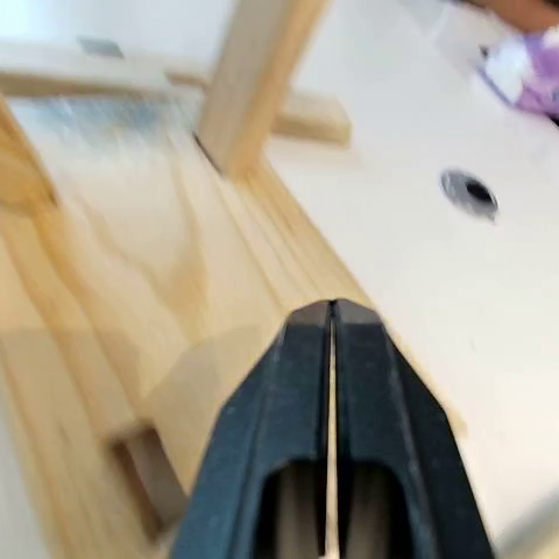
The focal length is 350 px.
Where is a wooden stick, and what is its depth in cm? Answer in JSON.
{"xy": [269, 29], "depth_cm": 15.9}
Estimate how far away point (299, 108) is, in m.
0.233
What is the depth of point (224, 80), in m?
0.179
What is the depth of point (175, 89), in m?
0.212
